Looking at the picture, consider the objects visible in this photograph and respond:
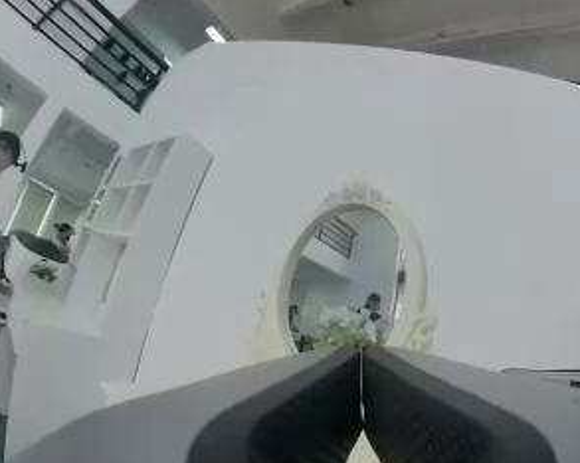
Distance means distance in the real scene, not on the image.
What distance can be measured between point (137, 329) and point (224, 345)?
2.025 feet

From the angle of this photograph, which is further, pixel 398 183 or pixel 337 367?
pixel 398 183

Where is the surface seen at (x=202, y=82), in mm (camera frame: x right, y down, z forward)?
(-861, -1370, 2635)

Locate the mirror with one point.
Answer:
[349,279]

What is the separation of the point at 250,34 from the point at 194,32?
0.982m

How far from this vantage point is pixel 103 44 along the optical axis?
122.92 inches

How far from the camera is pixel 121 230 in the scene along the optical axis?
5.618ft

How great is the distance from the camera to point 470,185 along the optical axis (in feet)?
2.772

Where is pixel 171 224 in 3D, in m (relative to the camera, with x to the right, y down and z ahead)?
(-0.657, -0.032, 1.663)

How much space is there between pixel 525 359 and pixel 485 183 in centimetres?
54.7

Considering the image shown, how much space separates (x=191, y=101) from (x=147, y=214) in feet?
4.815

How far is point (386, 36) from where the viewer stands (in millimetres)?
4510

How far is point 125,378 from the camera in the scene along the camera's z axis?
4.787 ft

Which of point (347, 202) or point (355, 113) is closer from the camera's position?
point (347, 202)

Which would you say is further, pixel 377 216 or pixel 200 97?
pixel 200 97

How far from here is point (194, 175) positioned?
1760 mm

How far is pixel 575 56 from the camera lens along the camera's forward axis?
2982mm

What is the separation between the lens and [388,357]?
97mm
